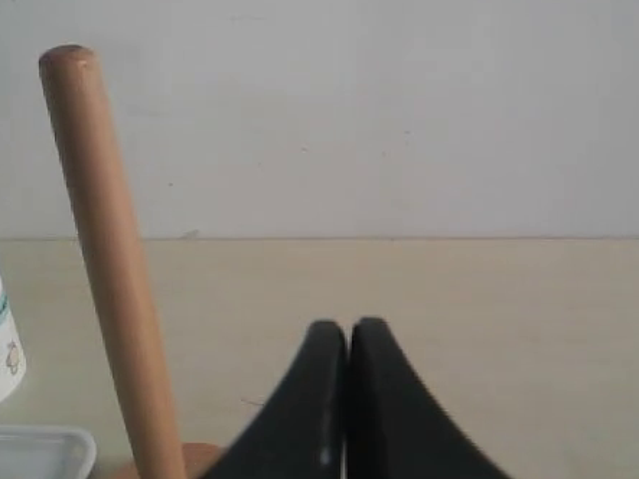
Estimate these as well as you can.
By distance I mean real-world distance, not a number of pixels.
The straight-line distance between pixel 574,114 and pixel 20,270 is fifty-seven centimetres.
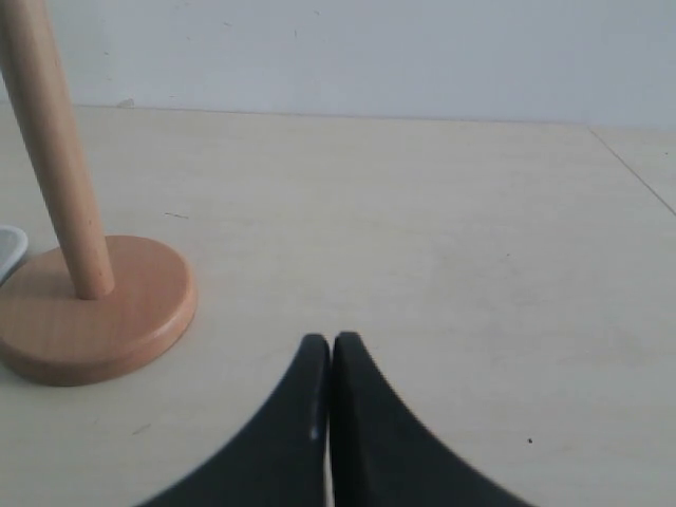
The straight-line distance between pixel 439,476 and pixel 243,58 is sixty-two centimetres.
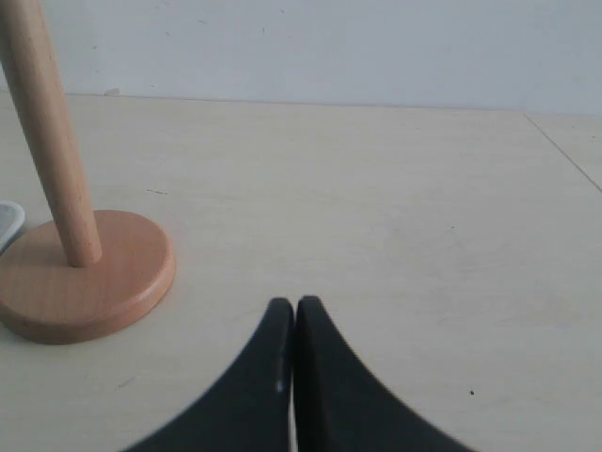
The straight-line distance between pixel 467,121 and pixel 389,430 is sixty-four centimetres.
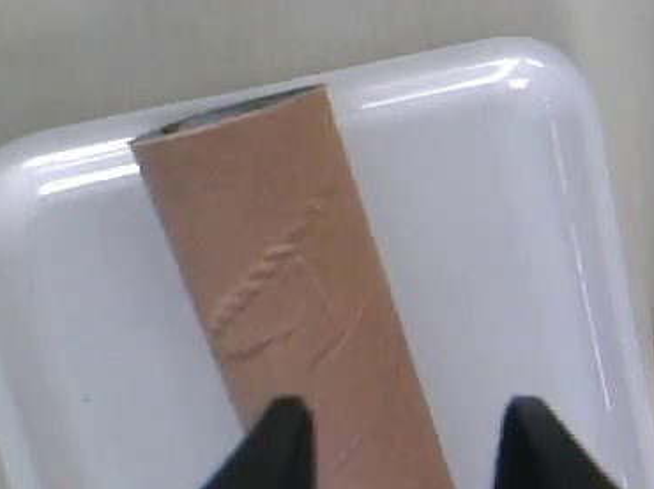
The straight-line distance between pixel 506,308 and pixel 281,39 is eleven centimetres.
